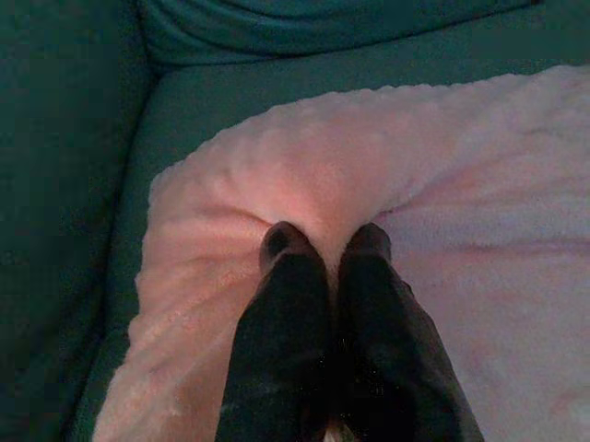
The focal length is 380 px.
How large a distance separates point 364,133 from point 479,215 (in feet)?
0.134

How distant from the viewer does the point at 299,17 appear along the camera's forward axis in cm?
32.5

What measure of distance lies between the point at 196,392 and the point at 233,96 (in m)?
0.283

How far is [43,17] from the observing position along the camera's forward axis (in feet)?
0.773

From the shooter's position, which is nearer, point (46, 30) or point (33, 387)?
point (33, 387)

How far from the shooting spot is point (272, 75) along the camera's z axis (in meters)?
0.330

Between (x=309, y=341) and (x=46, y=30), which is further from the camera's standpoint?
(x=46, y=30)

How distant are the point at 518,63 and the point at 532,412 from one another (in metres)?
0.301

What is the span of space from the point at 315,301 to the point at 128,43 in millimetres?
333

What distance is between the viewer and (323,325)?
0.203ft

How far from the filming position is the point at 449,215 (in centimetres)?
10.8

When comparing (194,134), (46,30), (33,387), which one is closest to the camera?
(33,387)

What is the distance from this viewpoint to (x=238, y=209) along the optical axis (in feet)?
0.384

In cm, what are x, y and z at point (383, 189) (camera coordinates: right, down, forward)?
(2.2, -0.9, 9.9)

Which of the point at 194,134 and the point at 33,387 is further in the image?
the point at 194,134

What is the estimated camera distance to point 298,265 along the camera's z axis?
0.235ft

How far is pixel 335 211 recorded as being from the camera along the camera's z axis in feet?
0.298

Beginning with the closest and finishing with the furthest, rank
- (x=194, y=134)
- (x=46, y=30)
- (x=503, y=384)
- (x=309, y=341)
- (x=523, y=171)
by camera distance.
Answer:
1. (x=309, y=341)
2. (x=503, y=384)
3. (x=523, y=171)
4. (x=46, y=30)
5. (x=194, y=134)

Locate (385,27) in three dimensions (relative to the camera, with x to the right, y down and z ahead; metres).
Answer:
(0.079, -0.179, 0.340)

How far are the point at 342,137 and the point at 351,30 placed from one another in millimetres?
277

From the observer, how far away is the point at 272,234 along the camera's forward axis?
0.092 meters

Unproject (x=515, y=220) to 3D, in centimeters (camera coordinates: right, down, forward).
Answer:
(6.3, -0.1, 10.8)

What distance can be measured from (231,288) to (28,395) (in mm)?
136
